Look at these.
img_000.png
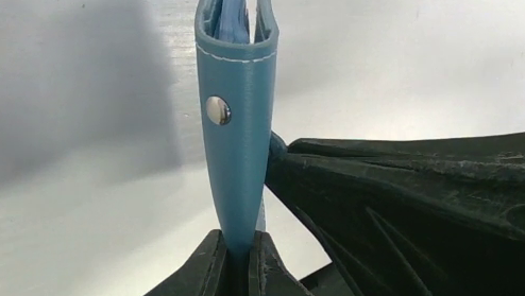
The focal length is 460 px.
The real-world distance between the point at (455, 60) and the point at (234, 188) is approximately 31 cm.
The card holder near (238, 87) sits 10 cm from the camera.
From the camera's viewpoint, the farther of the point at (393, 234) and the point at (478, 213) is the point at (393, 234).
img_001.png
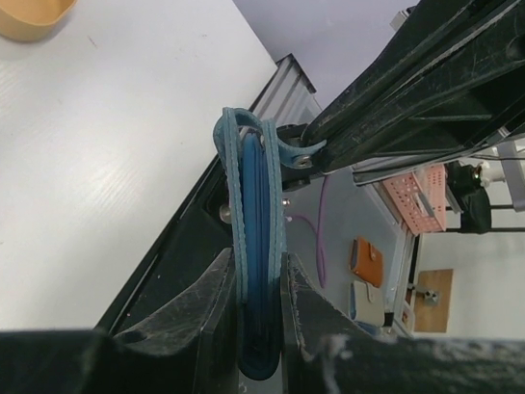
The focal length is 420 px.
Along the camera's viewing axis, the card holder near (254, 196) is 12 cm out.
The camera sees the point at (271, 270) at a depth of 12 cm.
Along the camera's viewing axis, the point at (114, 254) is 47 cm out.
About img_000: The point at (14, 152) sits 16 cm from the camera.
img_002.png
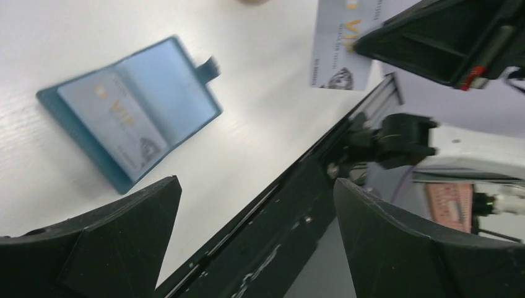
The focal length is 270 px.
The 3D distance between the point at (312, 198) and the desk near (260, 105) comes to 18 cm.
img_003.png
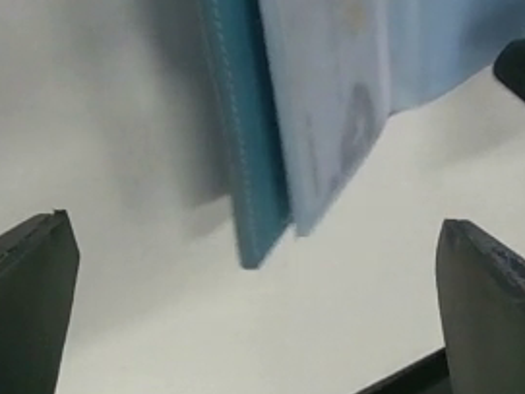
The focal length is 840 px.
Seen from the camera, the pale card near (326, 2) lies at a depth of 21 cm.
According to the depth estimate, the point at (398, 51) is 24 cm from the camera.
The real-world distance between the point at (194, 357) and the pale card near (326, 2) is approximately 11 cm.
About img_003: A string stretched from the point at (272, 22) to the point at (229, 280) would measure 9 cm.
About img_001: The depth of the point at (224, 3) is 72 cm.
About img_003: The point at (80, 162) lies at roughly 20 cm from the camera.
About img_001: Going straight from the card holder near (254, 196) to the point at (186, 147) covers 48 cm.
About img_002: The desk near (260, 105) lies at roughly 39 cm from the camera.
